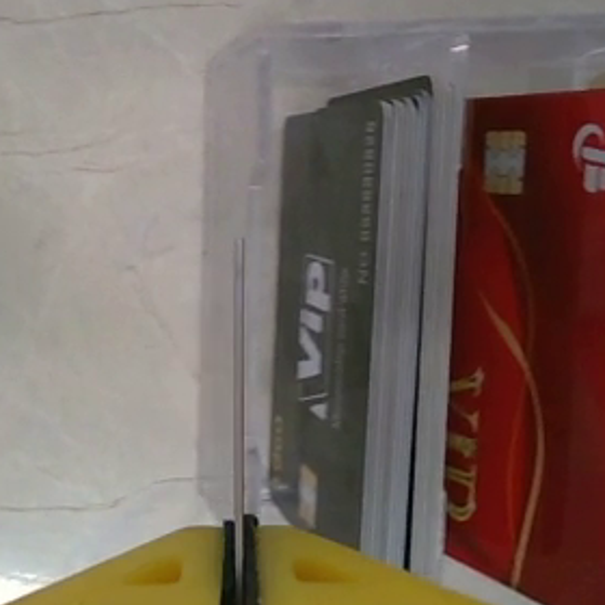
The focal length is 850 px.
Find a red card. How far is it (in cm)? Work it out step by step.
Pixel: (554, 236)
Endpoints: (540, 601), (561, 94)
Size in the image = √((561 − 540)² + (601 − 94)²) = 507 px
Real size ≈ 8.4 cm
Depth = focal length × real size ÷ size in the image = 850 × 8.4 ÷ 507 = 14.1 cm
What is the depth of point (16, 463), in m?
0.212
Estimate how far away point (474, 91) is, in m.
0.186
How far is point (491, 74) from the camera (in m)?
0.185
